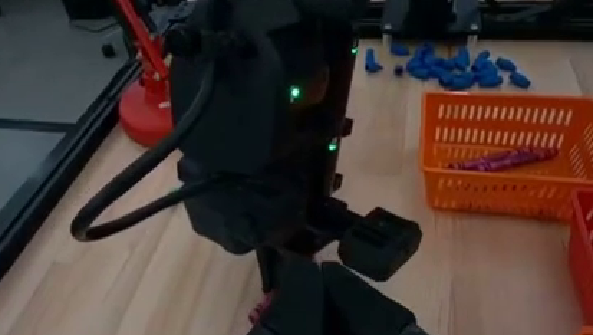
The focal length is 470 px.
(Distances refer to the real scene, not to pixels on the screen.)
The distance from point column 173, row 71 to point column 376, row 68 is 0.425m.
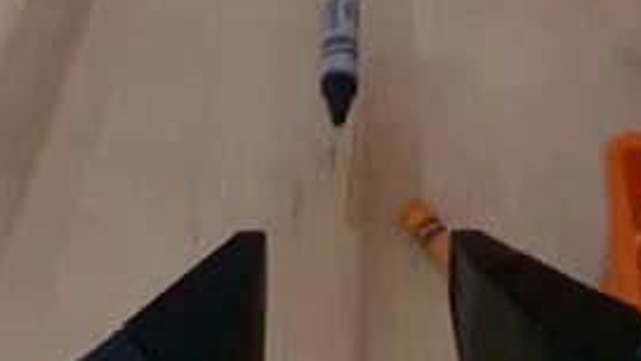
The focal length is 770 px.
The distance from point column 366, row 93 to point column 632, row 289 is 0.124m.
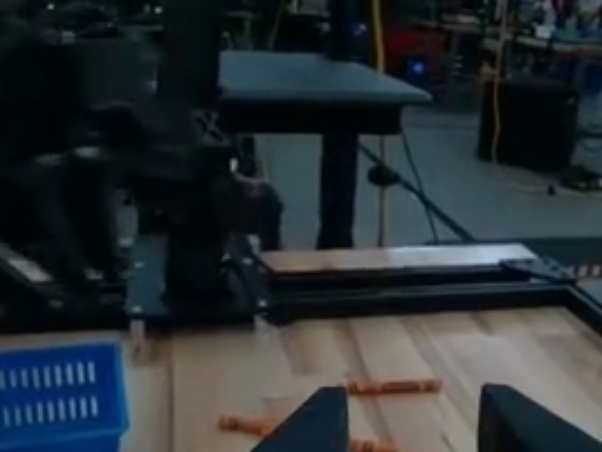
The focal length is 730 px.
The distance from point column 448, row 1 to point column 241, row 178 is 4.573m.
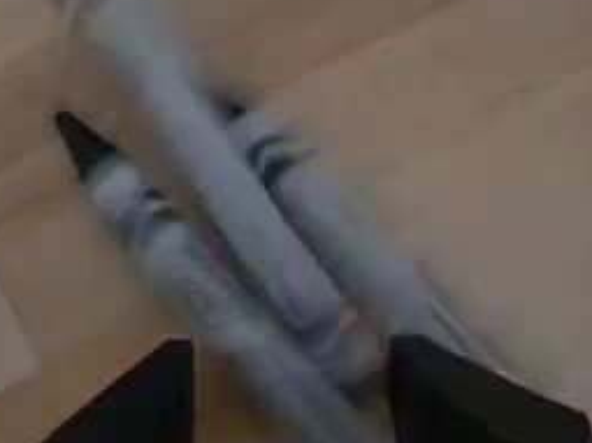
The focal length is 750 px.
The distance from point column 172, row 163 to point column 516, row 191 is 0.055m.
